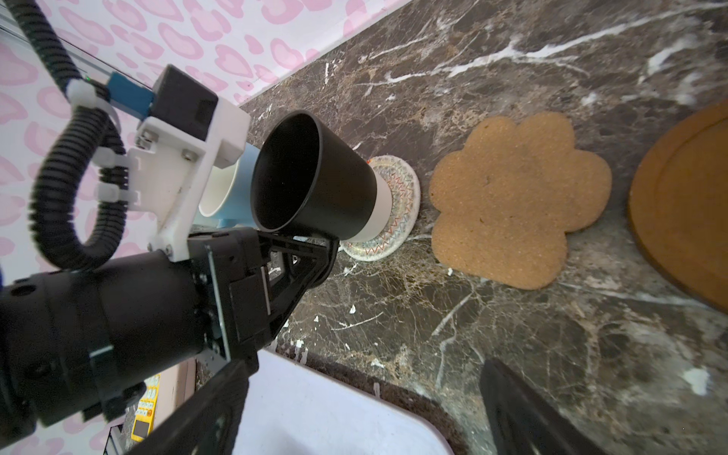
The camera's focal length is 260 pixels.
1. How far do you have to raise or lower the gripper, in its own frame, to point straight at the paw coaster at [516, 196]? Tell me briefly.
About 0.023 metres up.
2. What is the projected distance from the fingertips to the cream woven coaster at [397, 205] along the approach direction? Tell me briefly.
Still 0.165 metres.
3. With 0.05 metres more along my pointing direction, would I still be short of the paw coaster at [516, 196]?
Yep.
